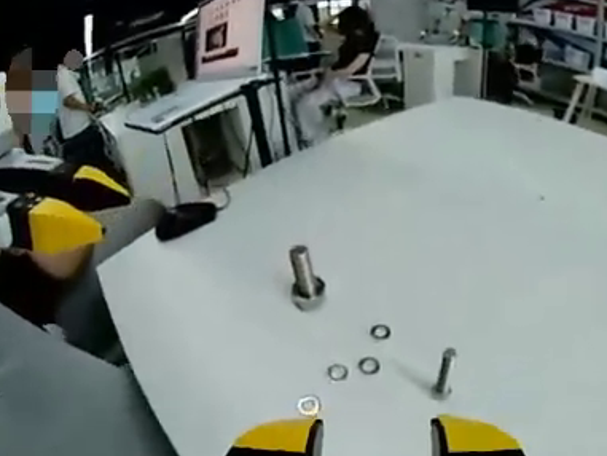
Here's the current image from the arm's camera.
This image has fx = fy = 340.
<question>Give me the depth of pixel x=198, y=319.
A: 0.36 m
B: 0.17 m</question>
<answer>A</answer>
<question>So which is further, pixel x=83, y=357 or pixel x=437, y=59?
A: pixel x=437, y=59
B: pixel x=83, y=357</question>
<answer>A</answer>
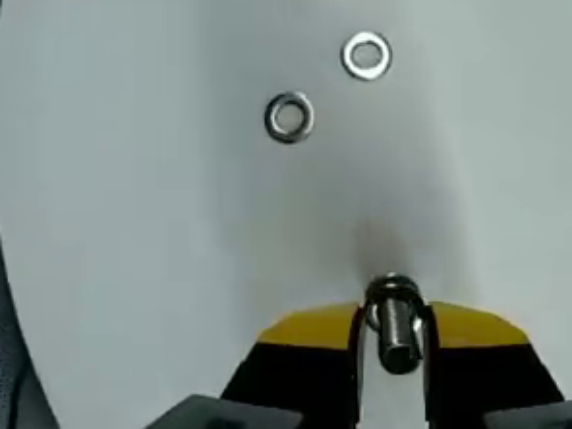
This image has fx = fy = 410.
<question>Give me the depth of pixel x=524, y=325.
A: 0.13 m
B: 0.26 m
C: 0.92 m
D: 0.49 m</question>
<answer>A</answer>
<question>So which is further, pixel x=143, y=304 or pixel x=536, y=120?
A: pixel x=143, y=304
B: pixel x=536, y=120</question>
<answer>A</answer>
